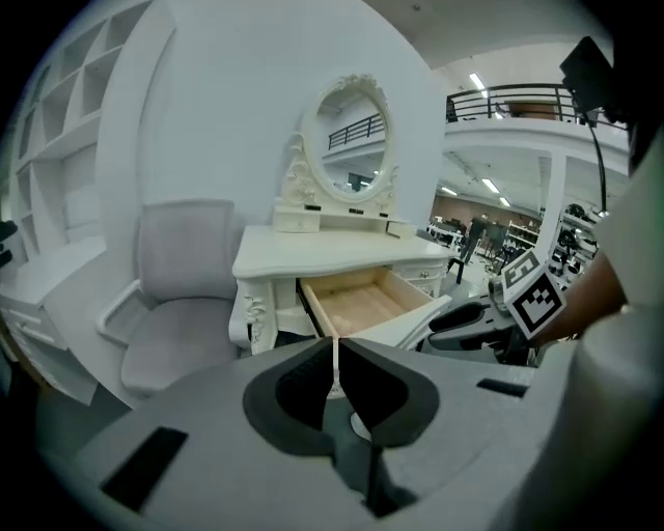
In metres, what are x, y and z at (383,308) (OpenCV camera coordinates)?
(0.149, 0.143, 0.463)

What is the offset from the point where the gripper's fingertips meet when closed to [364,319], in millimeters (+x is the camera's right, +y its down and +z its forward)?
(72, 104, 299)

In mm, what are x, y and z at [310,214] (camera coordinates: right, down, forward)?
(-97, -192, 602)

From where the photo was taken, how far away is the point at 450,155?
298.8 cm

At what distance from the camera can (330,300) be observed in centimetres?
46.8

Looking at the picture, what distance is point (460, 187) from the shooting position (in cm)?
441.4

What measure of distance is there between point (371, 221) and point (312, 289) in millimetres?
551

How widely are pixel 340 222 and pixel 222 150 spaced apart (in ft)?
2.09

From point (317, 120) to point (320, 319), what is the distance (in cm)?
82.2

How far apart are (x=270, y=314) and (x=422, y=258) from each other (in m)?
0.58

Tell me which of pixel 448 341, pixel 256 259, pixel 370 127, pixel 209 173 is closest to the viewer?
pixel 448 341

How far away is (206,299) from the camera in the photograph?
1.990 ft

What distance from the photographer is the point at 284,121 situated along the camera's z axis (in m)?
0.54

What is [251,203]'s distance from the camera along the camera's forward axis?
0.64m

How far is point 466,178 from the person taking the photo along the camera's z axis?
3887mm

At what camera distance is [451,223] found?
5258mm

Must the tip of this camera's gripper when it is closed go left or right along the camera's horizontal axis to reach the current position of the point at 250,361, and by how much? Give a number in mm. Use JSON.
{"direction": "left", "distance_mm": 50}

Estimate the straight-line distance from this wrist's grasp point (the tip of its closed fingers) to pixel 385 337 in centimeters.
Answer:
16.1

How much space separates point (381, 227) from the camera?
85.1 centimetres

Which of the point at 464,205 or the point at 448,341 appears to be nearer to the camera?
the point at 448,341

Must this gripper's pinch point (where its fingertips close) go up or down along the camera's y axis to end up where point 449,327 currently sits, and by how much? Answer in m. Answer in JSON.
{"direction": "down", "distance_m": 0.060}

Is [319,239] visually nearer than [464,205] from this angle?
Yes

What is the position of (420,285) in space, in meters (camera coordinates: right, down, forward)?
(0.396, 0.108, 0.671)

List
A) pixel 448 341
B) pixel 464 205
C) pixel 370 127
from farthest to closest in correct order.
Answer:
pixel 464 205 → pixel 370 127 → pixel 448 341

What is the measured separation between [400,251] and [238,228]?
2.344 ft

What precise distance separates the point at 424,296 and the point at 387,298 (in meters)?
0.13

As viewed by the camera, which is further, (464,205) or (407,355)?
(464,205)
